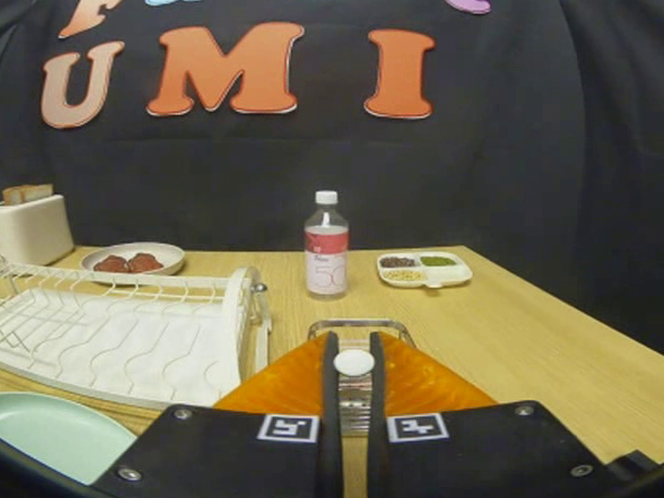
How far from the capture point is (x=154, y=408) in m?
0.228

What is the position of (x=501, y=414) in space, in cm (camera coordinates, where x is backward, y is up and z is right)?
(-7.2, -4.9, 4.1)

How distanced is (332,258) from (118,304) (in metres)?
0.308

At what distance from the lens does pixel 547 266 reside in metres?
0.804

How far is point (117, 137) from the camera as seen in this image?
2.178 feet

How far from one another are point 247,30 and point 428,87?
42.3 centimetres

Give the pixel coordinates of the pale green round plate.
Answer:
(51, 432)

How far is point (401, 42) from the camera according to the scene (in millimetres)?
636

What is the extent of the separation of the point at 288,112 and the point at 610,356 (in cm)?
72.8

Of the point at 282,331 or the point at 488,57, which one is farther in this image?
the point at 488,57

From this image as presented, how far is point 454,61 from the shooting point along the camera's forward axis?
25.75 inches

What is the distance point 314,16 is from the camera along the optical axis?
23.96 inches

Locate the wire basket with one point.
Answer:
[362, 328]

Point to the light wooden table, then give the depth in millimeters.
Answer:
[562,352], 333 millimeters

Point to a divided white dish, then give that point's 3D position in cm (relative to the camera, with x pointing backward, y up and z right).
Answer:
(424, 269), at (-58.1, -4.1, 15.4)

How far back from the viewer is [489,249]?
787 mm

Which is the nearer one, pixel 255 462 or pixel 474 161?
pixel 255 462

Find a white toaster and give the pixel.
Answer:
[24,229]

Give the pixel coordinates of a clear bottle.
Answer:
(326, 244)

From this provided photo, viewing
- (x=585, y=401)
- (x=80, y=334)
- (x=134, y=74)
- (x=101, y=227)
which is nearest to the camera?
(x=585, y=401)

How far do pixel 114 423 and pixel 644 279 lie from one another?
96.1cm

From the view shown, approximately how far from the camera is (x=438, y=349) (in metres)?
0.367

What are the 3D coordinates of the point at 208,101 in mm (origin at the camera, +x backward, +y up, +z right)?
(-654, 346, -264)
